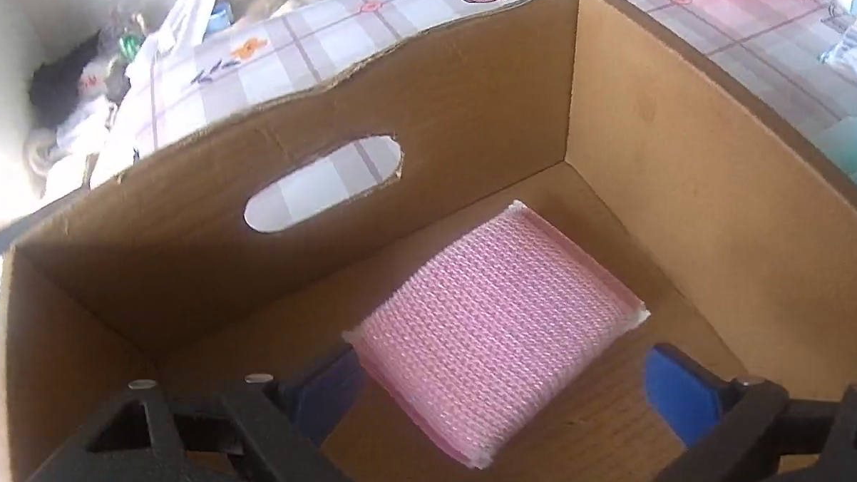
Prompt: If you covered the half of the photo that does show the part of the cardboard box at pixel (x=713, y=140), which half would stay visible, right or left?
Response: Left

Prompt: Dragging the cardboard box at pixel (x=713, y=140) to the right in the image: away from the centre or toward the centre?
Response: Away from the centre

